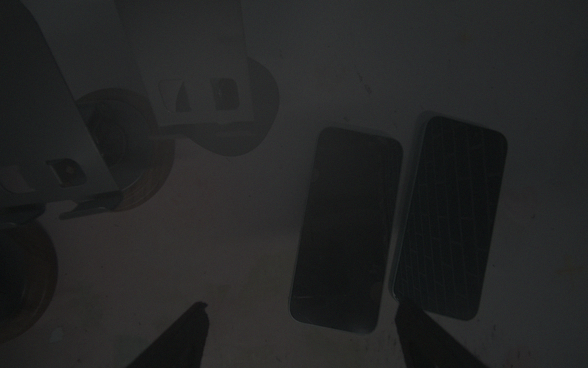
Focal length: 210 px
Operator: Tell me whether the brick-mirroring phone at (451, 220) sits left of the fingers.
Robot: No
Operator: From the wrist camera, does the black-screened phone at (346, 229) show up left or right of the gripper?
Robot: right
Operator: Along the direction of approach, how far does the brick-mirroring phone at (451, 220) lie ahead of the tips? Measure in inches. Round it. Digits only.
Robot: 3
